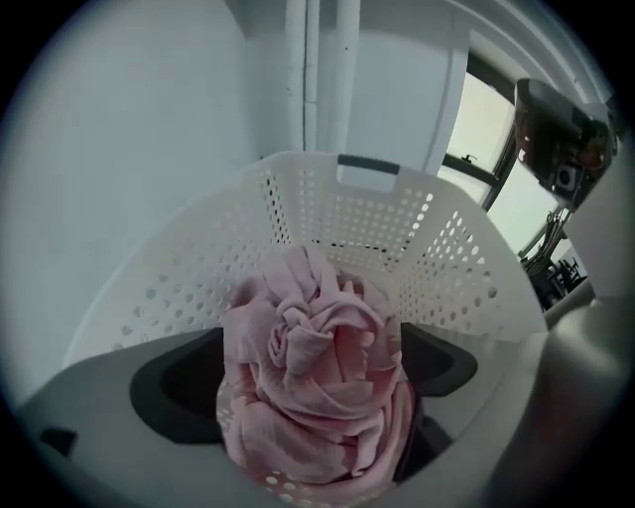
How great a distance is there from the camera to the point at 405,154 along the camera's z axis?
2.290 ft

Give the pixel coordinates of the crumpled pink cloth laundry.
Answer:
(298,418)

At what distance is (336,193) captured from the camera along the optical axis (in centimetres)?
20.7

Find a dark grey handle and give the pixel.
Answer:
(367, 165)

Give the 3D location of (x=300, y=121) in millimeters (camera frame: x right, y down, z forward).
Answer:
(-71, -557, 498)

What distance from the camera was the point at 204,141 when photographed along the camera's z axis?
1.266 ft

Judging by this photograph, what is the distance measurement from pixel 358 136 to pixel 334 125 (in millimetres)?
251

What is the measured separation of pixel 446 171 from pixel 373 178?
0.82 metres

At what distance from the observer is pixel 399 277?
0.26 meters

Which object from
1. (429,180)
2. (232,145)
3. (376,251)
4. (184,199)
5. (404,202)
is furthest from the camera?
(232,145)

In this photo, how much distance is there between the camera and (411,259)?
0.742 feet

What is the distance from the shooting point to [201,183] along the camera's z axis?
1.398ft

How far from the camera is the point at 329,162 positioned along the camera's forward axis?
0.18 meters

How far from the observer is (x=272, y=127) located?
2.173 ft

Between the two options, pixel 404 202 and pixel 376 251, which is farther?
pixel 376 251

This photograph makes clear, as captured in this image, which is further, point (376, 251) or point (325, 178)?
point (376, 251)

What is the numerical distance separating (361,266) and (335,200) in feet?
0.46

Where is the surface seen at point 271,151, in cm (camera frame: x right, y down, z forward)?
(-27.3, -62.0, 76.8)

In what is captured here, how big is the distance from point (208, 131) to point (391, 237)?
0.69 meters

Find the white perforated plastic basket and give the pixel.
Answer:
(417,238)
